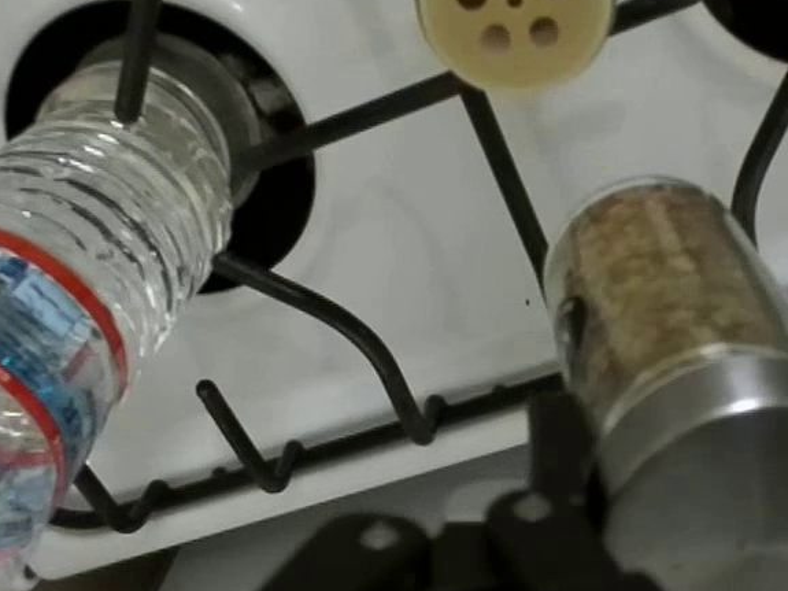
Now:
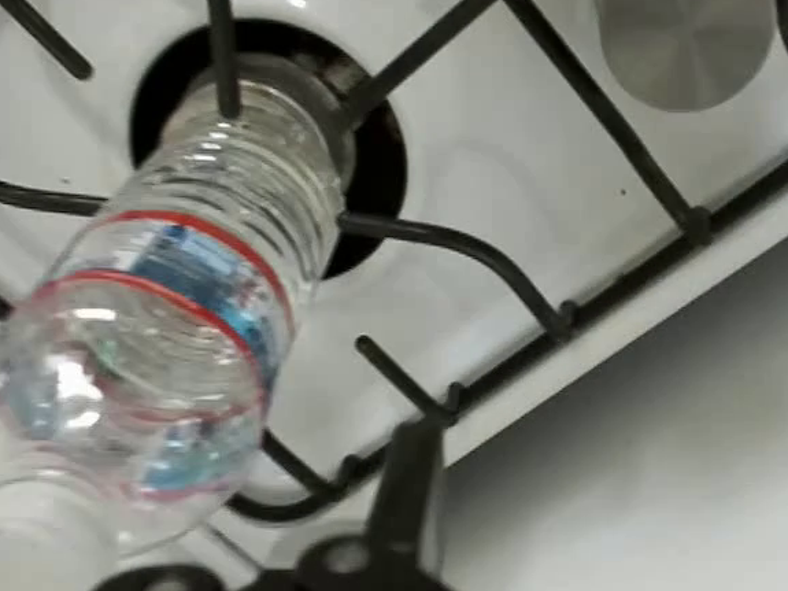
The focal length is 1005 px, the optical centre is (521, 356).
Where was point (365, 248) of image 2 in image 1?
[241, 278]
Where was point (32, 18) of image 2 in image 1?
out of view
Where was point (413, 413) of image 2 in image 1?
[234, 461]
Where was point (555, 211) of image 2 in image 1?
[453, 301]
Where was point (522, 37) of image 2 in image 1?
[471, 122]
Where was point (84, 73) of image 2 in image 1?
out of view
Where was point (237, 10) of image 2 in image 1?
out of view
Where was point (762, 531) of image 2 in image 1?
out of view
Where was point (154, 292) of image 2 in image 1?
out of view
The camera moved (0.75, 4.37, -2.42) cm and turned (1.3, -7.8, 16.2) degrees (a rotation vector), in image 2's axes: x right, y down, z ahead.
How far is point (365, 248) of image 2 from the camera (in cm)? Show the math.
Same point in image 1: (241, 278)
Lens distortion: small
Corrected for the turn = (241, 278) rotated by (-1.3, 7.8, -16.2) degrees = (375, 362)
Shift in y = 362 − 248 = 114 px
Pixels from centre = 362 − 356 = 6 px
Depth = (focal length × move down − pixels from centre × move ahead) ÷ shift = (1005 × 4.37 − 6 × (-2.42)) ÷ 114 = (4391.85 − (-14.52)) ÷ 114 = 4406.37 ÷ 114 = 38.7 cm
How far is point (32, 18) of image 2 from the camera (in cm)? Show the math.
Same point in image 1: out of view, so can't triangulate
Depth by eye ≈ 29.5 cm
